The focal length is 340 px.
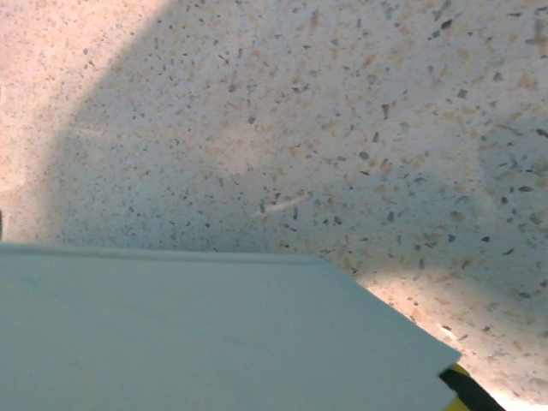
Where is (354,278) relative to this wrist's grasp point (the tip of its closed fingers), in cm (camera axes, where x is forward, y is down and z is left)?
(2.6, -1.0, -2.7)

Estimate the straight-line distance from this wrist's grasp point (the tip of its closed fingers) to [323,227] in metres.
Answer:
0.04

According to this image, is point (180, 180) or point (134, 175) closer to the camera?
point (180, 180)

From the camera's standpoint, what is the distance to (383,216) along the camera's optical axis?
4.37 inches

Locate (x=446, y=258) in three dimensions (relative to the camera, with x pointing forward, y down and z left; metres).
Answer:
(0.101, 0.015, -0.052)

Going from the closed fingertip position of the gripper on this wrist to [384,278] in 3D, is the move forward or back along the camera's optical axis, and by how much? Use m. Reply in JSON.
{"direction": "forward", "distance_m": 0.020}

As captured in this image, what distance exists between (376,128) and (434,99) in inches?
0.74

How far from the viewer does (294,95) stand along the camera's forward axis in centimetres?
12.6

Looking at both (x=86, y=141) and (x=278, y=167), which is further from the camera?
(x=86, y=141)

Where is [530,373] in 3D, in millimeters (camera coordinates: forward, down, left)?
(92, 45, -70)

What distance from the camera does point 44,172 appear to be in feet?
0.87

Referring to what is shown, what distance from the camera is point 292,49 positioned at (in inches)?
4.88

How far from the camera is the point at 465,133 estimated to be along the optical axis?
9.5 cm

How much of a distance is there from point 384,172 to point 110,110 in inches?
6.63

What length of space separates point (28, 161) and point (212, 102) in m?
0.22

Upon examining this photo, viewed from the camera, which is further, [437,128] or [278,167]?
[278,167]

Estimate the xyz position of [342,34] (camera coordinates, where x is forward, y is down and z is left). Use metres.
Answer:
(0.112, -0.059, -0.023)

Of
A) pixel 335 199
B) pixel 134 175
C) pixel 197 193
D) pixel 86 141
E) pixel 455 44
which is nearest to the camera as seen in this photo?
pixel 455 44

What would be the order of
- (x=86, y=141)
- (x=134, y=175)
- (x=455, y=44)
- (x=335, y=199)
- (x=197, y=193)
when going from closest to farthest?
(x=455, y=44)
(x=335, y=199)
(x=197, y=193)
(x=134, y=175)
(x=86, y=141)

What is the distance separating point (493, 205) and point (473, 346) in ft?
0.14

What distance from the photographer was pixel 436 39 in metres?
0.10

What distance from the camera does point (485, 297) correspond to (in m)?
0.10

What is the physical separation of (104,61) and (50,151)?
0.330ft

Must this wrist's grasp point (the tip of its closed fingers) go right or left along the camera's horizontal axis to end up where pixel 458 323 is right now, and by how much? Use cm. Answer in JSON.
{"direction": "right", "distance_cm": 5.4}

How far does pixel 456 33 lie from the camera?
93 mm

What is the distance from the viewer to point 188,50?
156 millimetres
